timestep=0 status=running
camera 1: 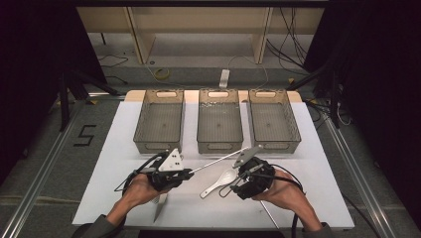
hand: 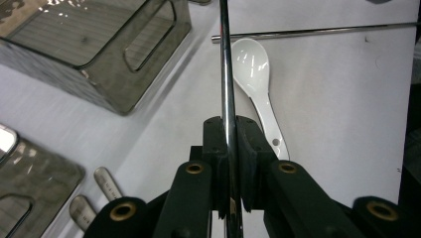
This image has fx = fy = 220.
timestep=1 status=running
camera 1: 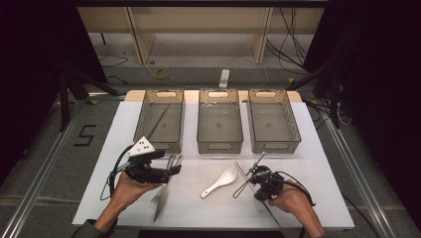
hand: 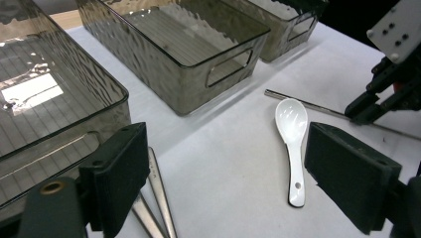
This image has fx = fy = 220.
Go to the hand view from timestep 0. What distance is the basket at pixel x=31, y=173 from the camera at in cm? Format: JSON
{"estimate_cm": 14.6}
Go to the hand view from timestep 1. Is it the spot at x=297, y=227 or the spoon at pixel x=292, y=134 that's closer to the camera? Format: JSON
{"estimate": "spot at x=297, y=227"}
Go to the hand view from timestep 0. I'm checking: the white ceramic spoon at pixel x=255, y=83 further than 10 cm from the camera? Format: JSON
{"estimate": true}
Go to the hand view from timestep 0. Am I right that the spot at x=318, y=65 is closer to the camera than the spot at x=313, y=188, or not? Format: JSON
{"estimate": false}
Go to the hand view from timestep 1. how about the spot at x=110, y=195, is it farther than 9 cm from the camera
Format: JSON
{"estimate": false}
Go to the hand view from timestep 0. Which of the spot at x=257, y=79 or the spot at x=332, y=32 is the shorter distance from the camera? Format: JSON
{"estimate": "spot at x=257, y=79"}
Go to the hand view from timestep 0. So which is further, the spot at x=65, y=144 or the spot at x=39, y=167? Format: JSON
{"estimate": "spot at x=65, y=144"}
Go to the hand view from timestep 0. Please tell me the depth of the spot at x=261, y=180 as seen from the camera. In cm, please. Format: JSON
{"estimate_cm": 7.7}
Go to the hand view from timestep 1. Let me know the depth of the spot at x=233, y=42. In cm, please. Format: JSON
{"estimate_cm": 33.9}
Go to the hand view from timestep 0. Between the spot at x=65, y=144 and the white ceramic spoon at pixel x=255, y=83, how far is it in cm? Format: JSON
{"estimate_cm": 20.0}
